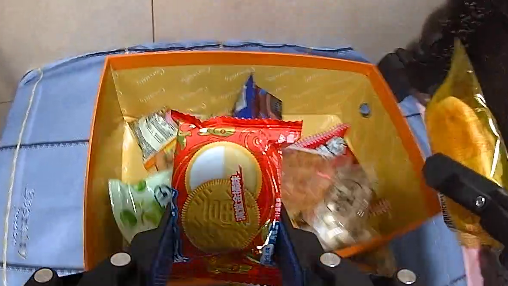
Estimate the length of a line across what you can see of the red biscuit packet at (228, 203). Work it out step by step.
Physical size ≈ 6.9 cm
Endpoints: (222, 280), (236, 117)
Apparent size = √((236 - 222)² + (280 - 117)²) = 164 px
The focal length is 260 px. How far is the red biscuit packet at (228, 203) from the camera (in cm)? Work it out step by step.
Depth = focal length × physical size / apparent size = 260 × 6.9 / 164 = 10.9 cm
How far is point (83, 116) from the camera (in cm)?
33.3
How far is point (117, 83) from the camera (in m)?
0.273
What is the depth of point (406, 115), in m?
0.435
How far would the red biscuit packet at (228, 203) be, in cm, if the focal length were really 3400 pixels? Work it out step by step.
Depth = focal length × physical size / apparent size = 3400 × 6.9 / 164 = 143.0 cm
